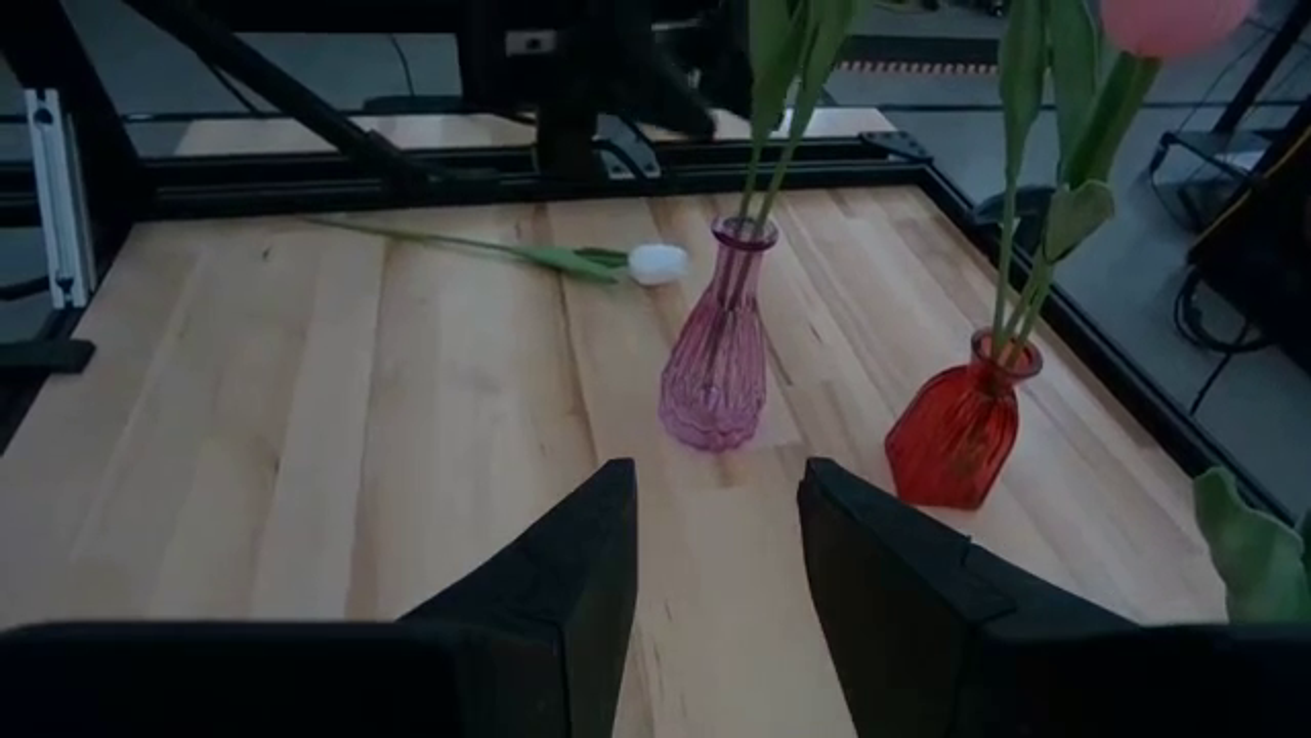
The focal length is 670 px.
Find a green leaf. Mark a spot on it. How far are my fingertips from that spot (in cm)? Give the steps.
Where the fingertips would meet: pixel (726, 484), depth ≈ 10.9 cm
Green leaf: pixel (1080, 208), depth ≈ 22.2 cm
Forward = object depth - fingertip depth = 22.2 - 10.9 = 11.3 cm
Right of the fingertips ≈ 13.0 cm
Down from the fingertips ≈ -7.4 cm
Total distance = √(forward² + right² + down²) = √(11.3² + 13.0² + (-7.4)²) = 18.7 cm
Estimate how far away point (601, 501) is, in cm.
8.5
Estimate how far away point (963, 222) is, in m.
0.62
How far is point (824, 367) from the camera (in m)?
0.48
